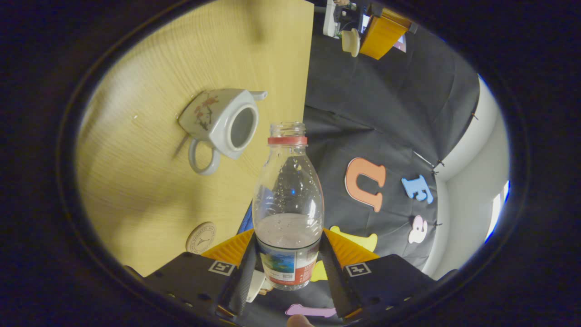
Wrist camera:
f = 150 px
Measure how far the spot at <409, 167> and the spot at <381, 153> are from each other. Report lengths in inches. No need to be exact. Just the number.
13

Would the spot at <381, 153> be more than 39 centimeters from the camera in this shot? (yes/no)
yes

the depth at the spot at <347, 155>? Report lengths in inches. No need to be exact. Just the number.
31

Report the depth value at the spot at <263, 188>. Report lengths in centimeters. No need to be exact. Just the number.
11

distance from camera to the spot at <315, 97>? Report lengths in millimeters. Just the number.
831

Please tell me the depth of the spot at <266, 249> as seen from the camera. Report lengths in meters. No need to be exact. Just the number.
0.10

